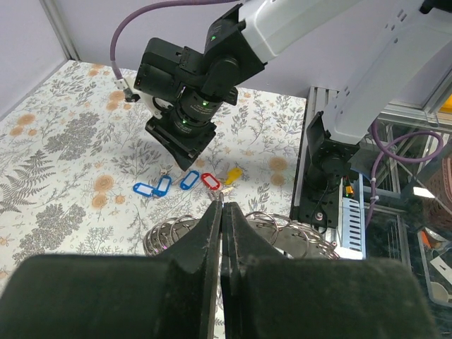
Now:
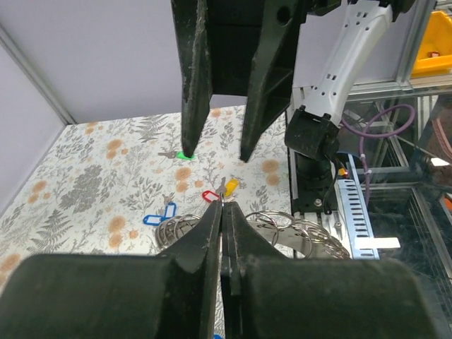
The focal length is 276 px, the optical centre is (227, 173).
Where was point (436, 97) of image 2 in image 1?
out of view
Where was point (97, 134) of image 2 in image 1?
[101, 79]
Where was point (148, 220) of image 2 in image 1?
[139, 188]
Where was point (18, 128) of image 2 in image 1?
[13, 48]
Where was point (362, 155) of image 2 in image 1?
[373, 179]
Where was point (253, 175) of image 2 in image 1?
[258, 169]
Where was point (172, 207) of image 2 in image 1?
[167, 181]
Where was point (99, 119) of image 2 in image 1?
[106, 63]
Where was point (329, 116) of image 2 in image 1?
moved
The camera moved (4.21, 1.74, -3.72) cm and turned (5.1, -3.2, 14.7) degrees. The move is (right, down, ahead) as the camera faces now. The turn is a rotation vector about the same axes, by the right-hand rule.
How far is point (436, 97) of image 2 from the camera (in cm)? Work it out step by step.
Same point in image 1: out of view, so can't triangulate
Depth by eye: about 69.4 cm
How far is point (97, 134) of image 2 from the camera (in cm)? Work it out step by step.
Same point in image 1: (101, 79)
Lens distortion: small
With the camera's turn undone = (101, 79) rotated by (-5.1, 3.2, -14.7) degrees = (106, 139)
Disparity in x = 106 - 97 = 9 px, too small to triangulate
Depth by eye: about 82.8 cm
